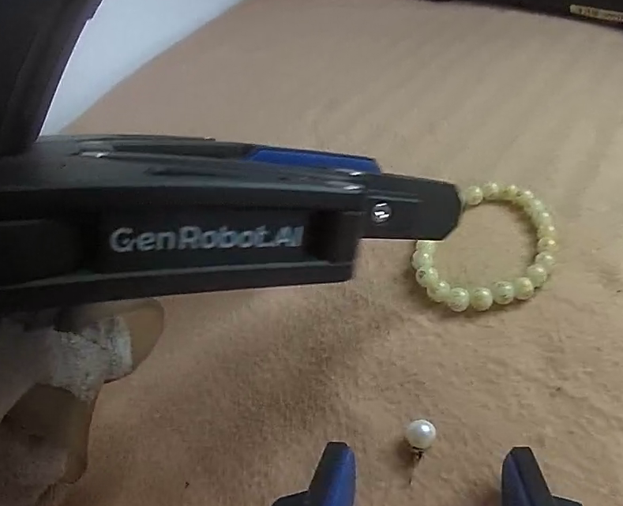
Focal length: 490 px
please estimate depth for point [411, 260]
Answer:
The depth is 17.4 centimeters.
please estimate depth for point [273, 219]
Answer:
The depth is 8.9 centimeters.
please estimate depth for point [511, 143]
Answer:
The depth is 21.2 centimeters.
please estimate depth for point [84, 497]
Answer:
The depth is 15.7 centimeters.
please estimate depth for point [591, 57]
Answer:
The depth is 25.6 centimeters.
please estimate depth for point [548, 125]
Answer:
The depth is 21.5 centimeters.
